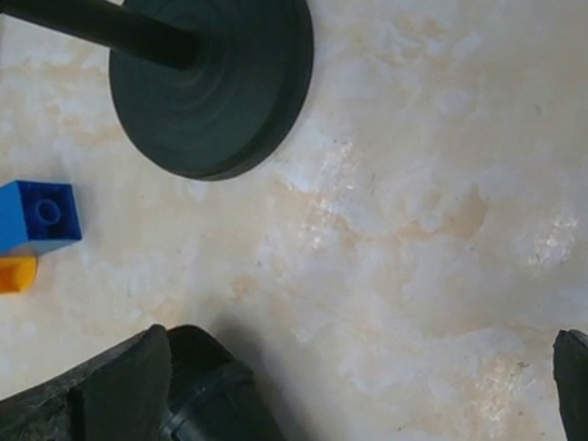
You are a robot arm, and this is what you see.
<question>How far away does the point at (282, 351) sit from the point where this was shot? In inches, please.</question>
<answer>It's roughly 11.3in from the lens.</answer>
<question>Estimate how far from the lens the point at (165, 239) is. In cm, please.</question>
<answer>About 32.7cm.</answer>
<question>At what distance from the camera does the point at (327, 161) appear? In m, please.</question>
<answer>0.277m or so.</answer>
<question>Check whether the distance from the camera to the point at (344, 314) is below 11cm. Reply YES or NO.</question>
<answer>NO.</answer>
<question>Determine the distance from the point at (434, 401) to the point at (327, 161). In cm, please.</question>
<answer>Just about 11.0cm.</answer>
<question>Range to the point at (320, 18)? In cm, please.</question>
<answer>Close to 28.0cm.</answer>
